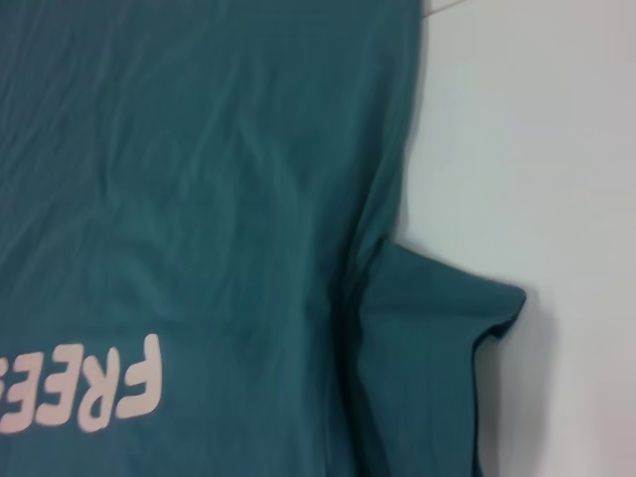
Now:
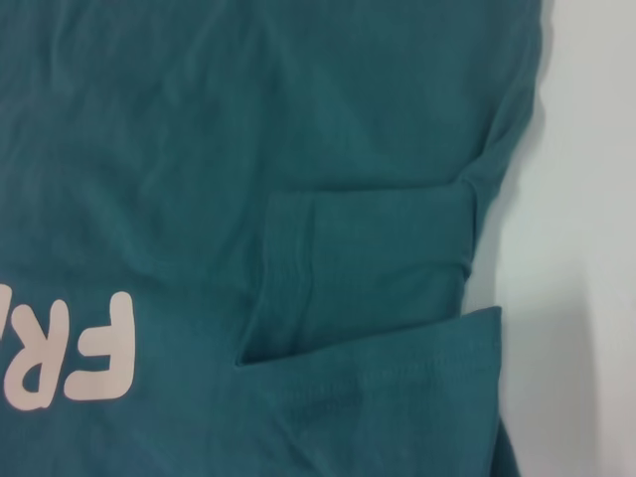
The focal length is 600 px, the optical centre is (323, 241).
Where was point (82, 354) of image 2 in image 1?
[128, 384]
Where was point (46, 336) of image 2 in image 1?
[105, 375]
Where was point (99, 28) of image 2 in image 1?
[136, 151]
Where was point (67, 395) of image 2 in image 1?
[118, 415]
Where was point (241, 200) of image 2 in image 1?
[228, 254]
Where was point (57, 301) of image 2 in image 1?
[111, 348]
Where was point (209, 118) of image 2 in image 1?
[206, 200]
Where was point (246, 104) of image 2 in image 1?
[231, 186]
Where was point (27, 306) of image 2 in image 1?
[93, 356]
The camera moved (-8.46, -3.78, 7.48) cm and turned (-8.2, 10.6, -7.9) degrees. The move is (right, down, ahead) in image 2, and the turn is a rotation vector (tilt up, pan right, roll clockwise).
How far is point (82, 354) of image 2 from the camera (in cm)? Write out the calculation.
Same point in image 1: (128, 384)
Lens distortion: small
Without the rotation = (128, 384) rotated by (8.2, -10.6, 7.9) degrees = (-12, 266)
Shift in x = -12 − 82 = -94 px
Pixels from centre = -12 − 323 = -335 px
Depth = (focal length × move right − pixels from centre × move ahead) ÷ shift = (600 × (-8.46) − (-335) × 7.48) ÷ (-94) = (-5076 − (-2505.8)) ÷ (-94) = -2570.2 ÷ (-94) = 27.3 cm
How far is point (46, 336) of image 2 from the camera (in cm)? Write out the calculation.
Same point in image 1: (105, 375)
Lens distortion: small
Without the rotation = (105, 375) rotated by (8.2, -10.6, 7.9) degrees = (-38, 254)
Shift in x = -38 − 46 = -84 px
Pixels from centre = -38 − 323 = -361 px
Depth = (focal length × move right − pixels from centre × move ahead) ÷ shift = (600 × (-8.46) − (-361) × 7.48) ÷ (-84) = (-5076 − (-2700.28)) ÷ (-84) = -2375.72 ÷ (-84) = 28.3 cm
